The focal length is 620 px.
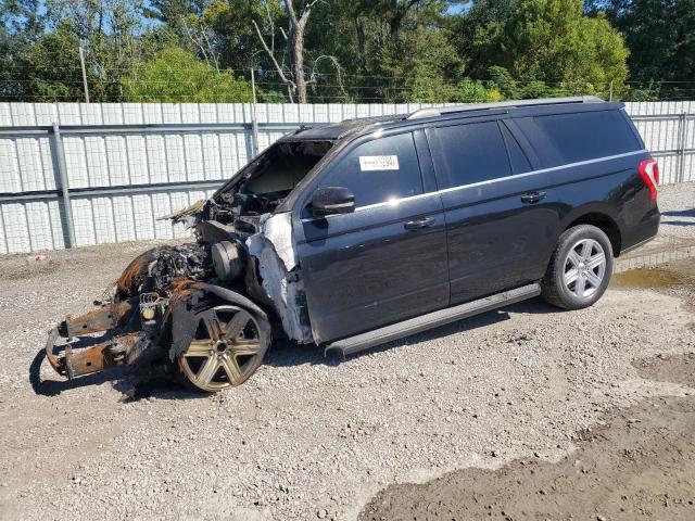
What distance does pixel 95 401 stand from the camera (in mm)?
4539

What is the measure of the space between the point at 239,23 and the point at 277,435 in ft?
128

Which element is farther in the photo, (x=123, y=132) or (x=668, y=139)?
(x=668, y=139)

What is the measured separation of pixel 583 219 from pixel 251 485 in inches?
158

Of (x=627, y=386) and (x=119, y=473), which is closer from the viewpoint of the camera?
(x=119, y=473)

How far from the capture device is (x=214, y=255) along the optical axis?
468cm

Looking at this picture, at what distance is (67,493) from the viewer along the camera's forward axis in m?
3.41

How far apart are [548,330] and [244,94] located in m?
15.2

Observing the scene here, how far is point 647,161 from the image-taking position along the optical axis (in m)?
6.01

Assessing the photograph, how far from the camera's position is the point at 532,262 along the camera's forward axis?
213 inches

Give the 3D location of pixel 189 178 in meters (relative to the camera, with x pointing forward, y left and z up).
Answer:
(10.87, 2.76, 1.43)

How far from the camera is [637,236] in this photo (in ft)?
19.9

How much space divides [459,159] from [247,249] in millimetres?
1897

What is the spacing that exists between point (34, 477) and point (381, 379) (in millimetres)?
2332

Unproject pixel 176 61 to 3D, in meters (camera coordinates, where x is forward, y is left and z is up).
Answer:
(18.91, 5.19, 6.05)

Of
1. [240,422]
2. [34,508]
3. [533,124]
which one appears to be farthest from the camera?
[533,124]

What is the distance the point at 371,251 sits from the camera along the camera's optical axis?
4.61 m

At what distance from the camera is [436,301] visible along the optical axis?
498 centimetres

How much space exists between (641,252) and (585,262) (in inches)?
93.0

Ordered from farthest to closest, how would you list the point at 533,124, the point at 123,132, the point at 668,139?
the point at 668,139, the point at 123,132, the point at 533,124

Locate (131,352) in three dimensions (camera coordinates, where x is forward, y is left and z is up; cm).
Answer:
(426, 147, -63)

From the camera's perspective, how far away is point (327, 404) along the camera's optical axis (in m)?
4.29

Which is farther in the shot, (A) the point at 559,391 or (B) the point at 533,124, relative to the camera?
(B) the point at 533,124
